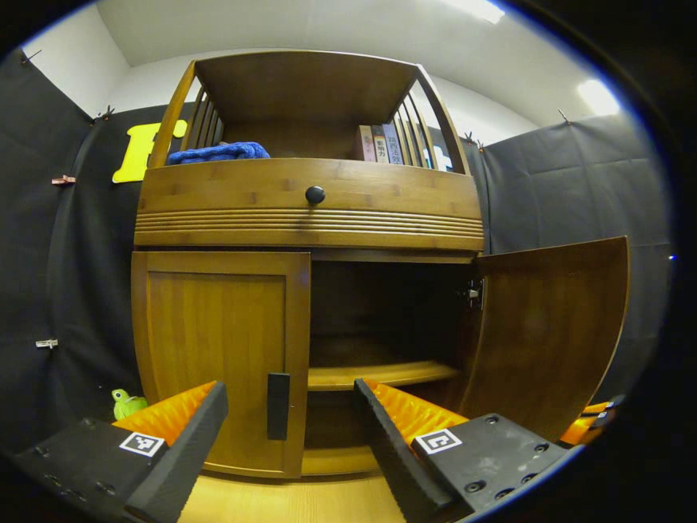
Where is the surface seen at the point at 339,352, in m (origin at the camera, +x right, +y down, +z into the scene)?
(-0.011, 0.218, 0.511)

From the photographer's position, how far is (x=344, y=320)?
69.8 cm

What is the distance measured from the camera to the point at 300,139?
29.94 inches

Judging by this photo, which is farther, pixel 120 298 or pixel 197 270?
pixel 120 298

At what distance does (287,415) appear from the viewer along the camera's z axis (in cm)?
29.8

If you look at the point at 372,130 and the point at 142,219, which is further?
the point at 372,130

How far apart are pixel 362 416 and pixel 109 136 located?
1.301 m

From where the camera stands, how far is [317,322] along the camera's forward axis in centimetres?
68.3

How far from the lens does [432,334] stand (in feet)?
1.712

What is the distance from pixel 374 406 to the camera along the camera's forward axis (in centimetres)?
11.2

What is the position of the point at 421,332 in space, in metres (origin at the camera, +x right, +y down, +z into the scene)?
(0.181, 0.188, 0.578)

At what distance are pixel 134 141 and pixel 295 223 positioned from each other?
0.934 meters

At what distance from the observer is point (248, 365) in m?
0.324

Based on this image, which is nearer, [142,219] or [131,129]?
[142,219]

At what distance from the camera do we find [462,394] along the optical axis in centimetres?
35.5

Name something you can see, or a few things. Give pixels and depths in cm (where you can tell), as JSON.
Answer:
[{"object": "dark round knob", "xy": [315, 195], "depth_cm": 33.2}, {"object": "blue cloth", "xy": [219, 152], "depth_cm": 37.3}, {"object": "green toy", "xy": [126, 403], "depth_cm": 34.0}, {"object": "shelf", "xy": [383, 373], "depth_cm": 39.4}, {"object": "pale wooden bench", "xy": [287, 513]}]

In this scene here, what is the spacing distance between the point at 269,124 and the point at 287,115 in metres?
0.079

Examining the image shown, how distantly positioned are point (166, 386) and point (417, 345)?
52.4 centimetres
